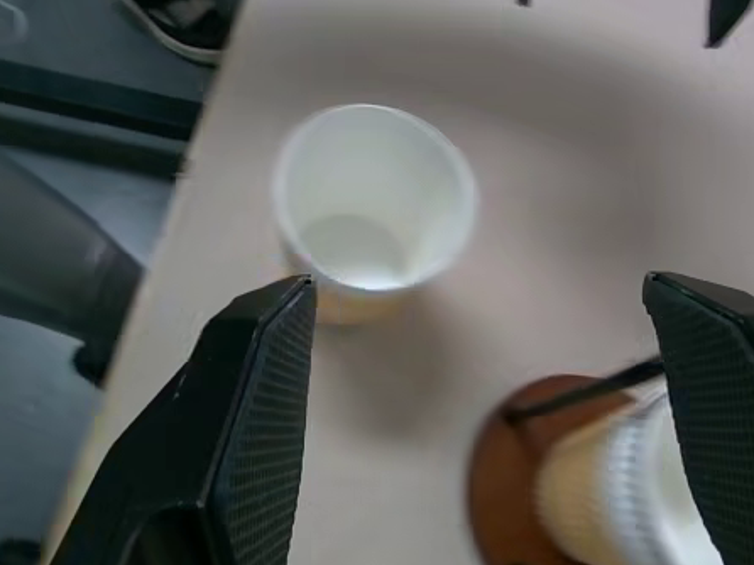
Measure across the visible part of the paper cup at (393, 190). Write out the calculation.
Physical size ≈ 7.6 cm
Edge pixels: (285, 248), (462, 154)
Size in pixels = √((462 − 285)² + (248 − 154)²) = 200 px
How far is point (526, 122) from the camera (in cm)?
37.1
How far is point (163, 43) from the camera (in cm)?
117.2
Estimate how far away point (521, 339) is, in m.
0.323
